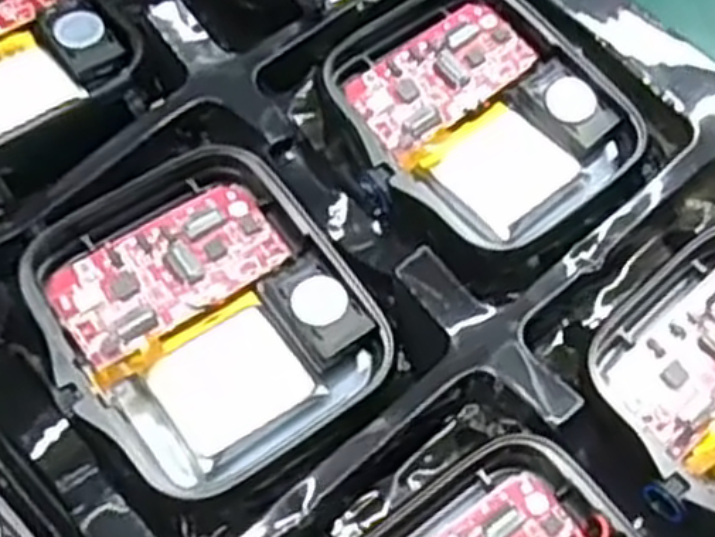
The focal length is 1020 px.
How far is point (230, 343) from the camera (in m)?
0.129
